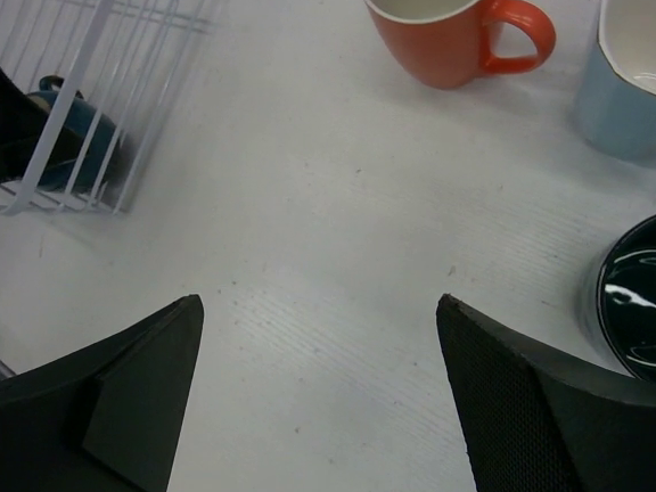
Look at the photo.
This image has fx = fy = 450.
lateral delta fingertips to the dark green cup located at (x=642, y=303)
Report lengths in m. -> Something like 0.190 m right.
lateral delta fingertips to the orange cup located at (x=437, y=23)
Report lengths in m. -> Something like 0.061 m right.
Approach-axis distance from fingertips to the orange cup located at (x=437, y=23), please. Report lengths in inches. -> Estimated 5.9 in.
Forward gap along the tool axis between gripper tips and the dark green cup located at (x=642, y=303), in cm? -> 5.6 cm.
